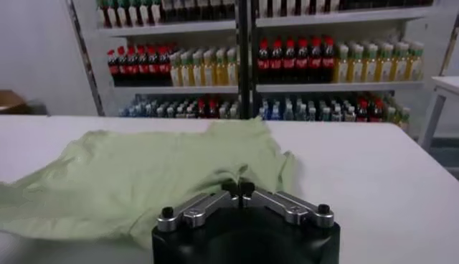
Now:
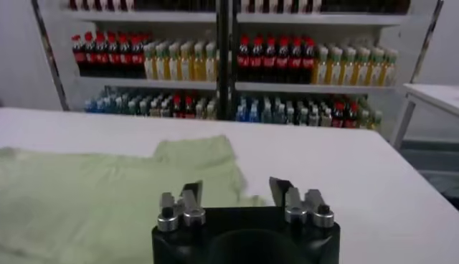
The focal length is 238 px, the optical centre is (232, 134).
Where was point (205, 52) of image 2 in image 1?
[226, 57]
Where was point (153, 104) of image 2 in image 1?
[179, 109]
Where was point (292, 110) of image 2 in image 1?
[314, 110]
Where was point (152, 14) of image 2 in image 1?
[176, 26]
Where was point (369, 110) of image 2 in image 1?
[396, 107]
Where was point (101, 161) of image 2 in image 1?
[135, 156]
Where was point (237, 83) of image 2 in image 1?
[258, 86]
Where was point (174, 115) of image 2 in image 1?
[199, 117]
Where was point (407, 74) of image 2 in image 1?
[435, 67]
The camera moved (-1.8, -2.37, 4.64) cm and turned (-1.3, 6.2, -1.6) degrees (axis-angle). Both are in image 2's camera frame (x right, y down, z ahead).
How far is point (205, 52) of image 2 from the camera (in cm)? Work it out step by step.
Same point in image 1: (226, 57)
Lens distortion: small
With the camera's turn undone = (226, 57) rotated by (1.3, -6.2, 1.6) degrees = (202, 50)
Parallax in x = 202 - 205 = -3 px, too small to triangulate
Depth ≈ 136.8 cm
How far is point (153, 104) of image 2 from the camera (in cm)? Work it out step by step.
Same point in image 1: (179, 109)
Lens distortion: small
With the camera's turn undone = (179, 109) rotated by (1.3, -6.2, 1.6) degrees = (152, 101)
Parallax in y = 101 - 104 = -3 px, too small to triangulate
Depth ≈ 147.7 cm
